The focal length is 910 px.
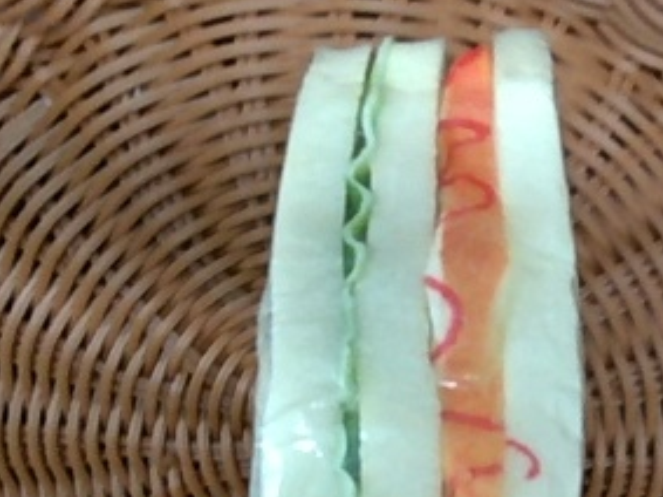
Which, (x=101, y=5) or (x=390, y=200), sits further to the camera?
(x=101, y=5)

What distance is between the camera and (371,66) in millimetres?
157

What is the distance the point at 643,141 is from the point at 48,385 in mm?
149

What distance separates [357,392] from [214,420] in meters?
0.102

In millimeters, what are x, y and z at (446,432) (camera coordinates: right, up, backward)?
(16, -26, -126)

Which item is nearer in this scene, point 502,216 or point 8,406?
point 502,216

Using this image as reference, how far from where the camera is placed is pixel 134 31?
21.0cm

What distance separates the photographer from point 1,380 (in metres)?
0.228

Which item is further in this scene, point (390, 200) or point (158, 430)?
point (158, 430)

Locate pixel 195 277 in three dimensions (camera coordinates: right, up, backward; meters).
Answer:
(-0.031, -0.007, -0.218)

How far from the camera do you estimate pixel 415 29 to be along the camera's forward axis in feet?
0.646

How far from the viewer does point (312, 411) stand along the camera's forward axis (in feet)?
0.424

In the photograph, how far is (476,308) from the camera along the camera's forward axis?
13.3 centimetres

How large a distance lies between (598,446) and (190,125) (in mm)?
118

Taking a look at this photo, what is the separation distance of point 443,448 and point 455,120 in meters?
0.054

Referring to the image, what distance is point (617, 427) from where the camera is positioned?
0.204m

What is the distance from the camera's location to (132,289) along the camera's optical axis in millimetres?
220

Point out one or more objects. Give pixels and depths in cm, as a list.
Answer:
- sandwich [418, 357]: 13.1 cm
